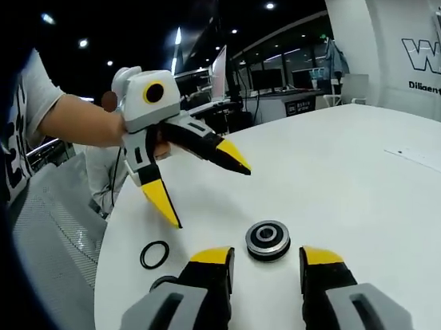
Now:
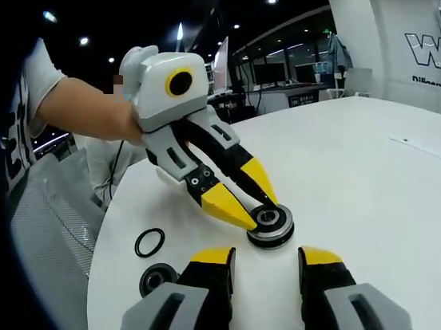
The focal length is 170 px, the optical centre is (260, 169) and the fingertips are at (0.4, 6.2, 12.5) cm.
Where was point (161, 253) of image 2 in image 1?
[167, 266]
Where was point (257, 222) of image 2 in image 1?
[256, 239]
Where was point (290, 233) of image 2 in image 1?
[287, 248]
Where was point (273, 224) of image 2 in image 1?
[271, 240]
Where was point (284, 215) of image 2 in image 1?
[281, 232]
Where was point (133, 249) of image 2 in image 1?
[139, 260]
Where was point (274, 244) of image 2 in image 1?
[272, 258]
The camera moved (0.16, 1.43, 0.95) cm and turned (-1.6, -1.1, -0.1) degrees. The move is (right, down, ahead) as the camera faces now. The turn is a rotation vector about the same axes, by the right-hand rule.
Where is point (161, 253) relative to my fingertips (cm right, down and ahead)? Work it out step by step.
Match in image 1: (167, 266)
Lens distortion: too large to triangulate
Depth ~ 13.6 cm
Right of the camera ~ -10.1 cm
Down from the camera ~ 8.7 cm
Offset = (right, down, depth) - fingertips = (-10.1, 8.7, 13.6) - (0.4, 6.2, 12.5) = (-10.5, 2.5, 1.1) cm
Between the fingers? no
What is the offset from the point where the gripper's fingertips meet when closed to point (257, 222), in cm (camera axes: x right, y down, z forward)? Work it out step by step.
Match in image 1: (256, 239)
Lens distortion: too large to triangulate
Depth ~ 13.6 cm
Right of the camera ~ -0.3 cm
Down from the camera ~ 4.5 cm
Offset = (right, down, depth) - fingertips = (-0.3, 4.5, 13.6) - (0.4, 6.2, 12.5) = (-0.7, -1.7, 1.1) cm
Between the fingers? maybe
